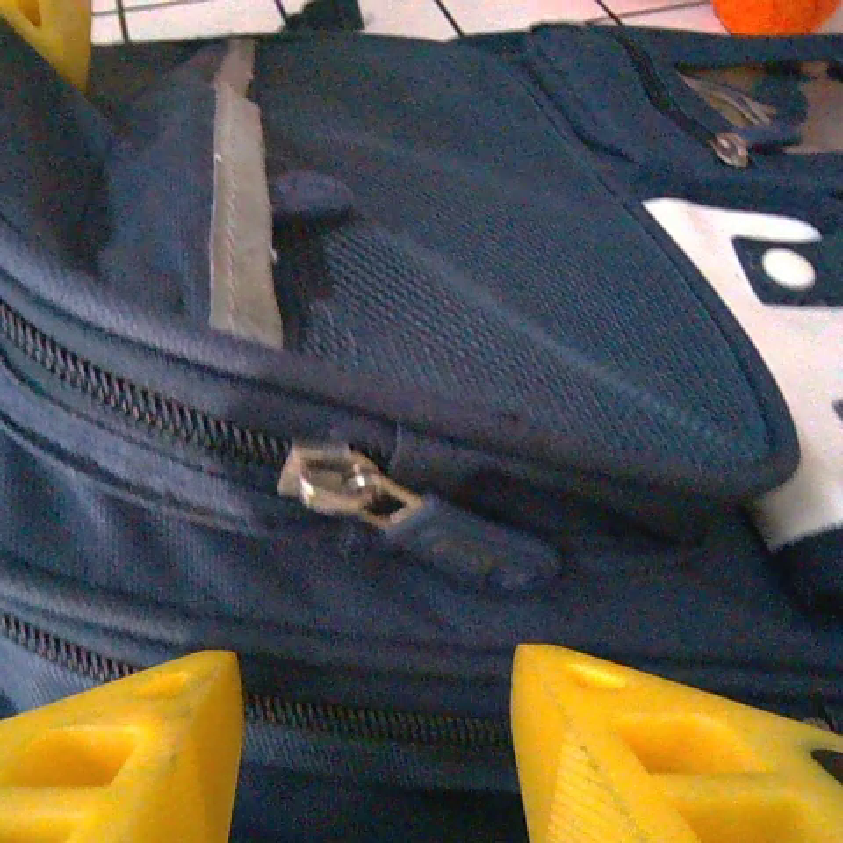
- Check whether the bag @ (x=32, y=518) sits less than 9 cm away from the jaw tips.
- Yep
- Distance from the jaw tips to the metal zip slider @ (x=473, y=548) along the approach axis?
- Approx. 19 mm.
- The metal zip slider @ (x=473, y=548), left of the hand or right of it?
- For the metal zip slider @ (x=473, y=548), it's right.
